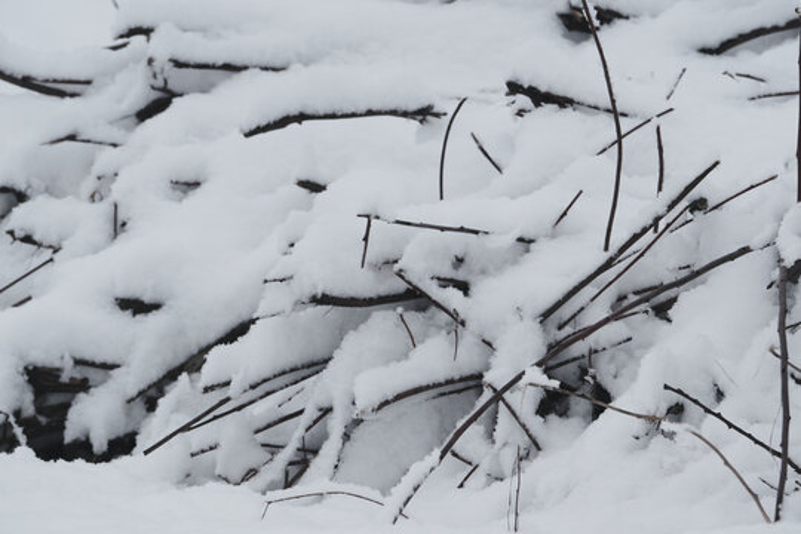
Taking 2.9m as the threshold, is the thin stick near <785, 390> beyond it from the camera?
[A] No
[B] Yes
Answer:
[A] No
The spot at <656, 367> — depth?
[A] 2.2m
[B] 3.7m
Answer:
[A] 2.2m
Please determine how far apart the thin stick near <785, 390> and the spot at <717, 447> are.
[A] 0.3m
[B] 0.2m
Answer:
[A] 0.3m
does the spot at <739, 303> sit further than 1m away from the lens
[A] No
[B] Yes
Answer:
[B] Yes
camera to the spot at <717, 447> distance pls
[A] 2.0m
[B] 1.3m
[C] 5.1m
[D] 3.2m
Answer:
[A] 2.0m
What's the depth of the spot at <634, 448> in this frame?
[A] 2.1m
[B] 1.3m
Answer:
[A] 2.1m
